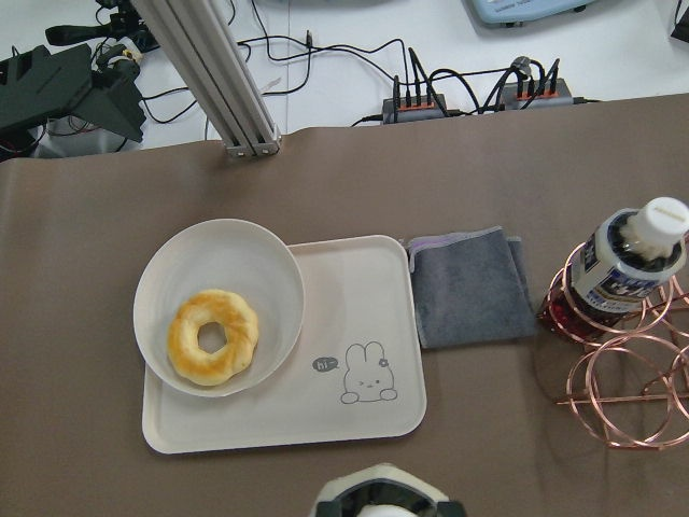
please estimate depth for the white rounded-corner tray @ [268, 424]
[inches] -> 21 inches
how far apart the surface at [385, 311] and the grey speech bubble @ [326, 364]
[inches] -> 3 inches
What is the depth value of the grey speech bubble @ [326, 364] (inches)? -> 21 inches
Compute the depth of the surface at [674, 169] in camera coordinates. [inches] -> 22 inches
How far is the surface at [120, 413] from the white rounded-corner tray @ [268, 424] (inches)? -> 7 inches
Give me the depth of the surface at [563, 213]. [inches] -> 22 inches
